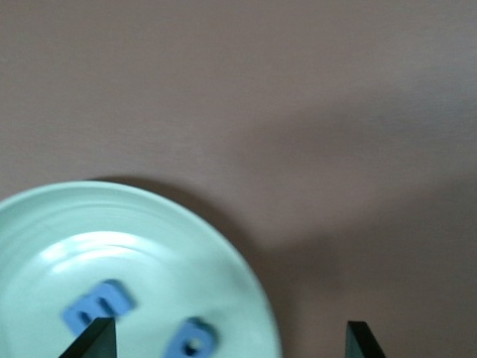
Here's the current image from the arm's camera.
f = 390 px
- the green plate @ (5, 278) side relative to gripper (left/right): left
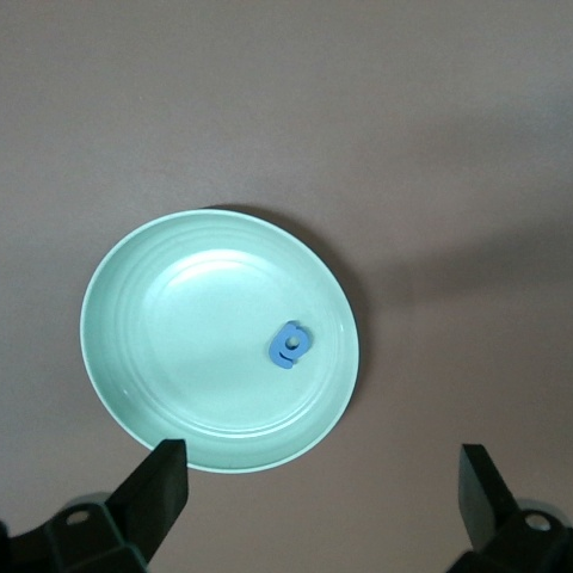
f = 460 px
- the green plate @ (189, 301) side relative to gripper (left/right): left
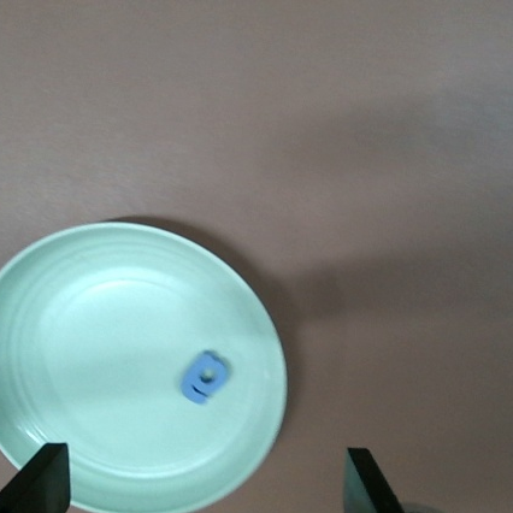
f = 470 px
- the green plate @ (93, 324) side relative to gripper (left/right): left
